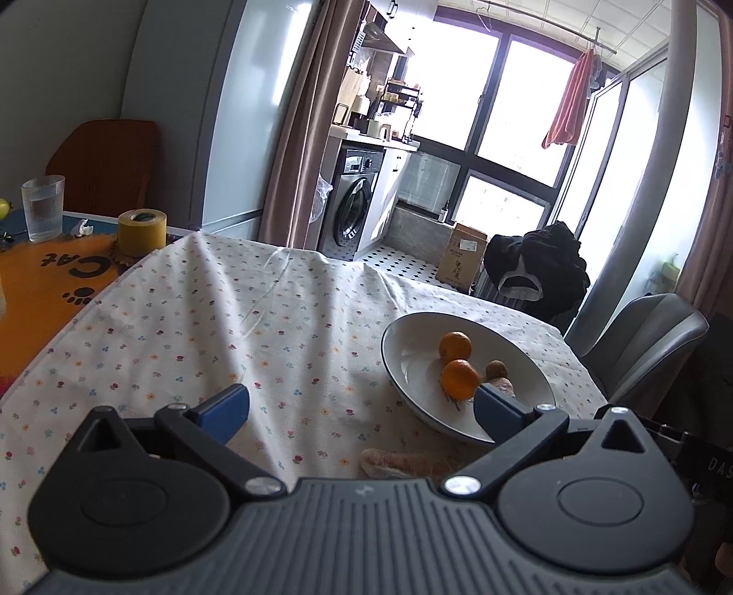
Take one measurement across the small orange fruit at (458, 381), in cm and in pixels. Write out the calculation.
Actual size ≈ 3.9 cm
Opposite edges: (451, 397), (468, 362)
Size in the image = √((468 − 451)² + (397 − 362)²) = 39 px
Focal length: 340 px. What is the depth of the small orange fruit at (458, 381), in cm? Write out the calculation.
Depth = focal length × actual size / size in the image = 340 × 3.9 / 39 = 34.0 cm
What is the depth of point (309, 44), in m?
0.922
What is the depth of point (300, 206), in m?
1.305
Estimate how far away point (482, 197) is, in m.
2.670
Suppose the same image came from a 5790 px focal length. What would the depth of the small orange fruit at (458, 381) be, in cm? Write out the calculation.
Depth = focal length × actual size / size in the image = 5790 × 3.9 / 39 = 579.0 cm
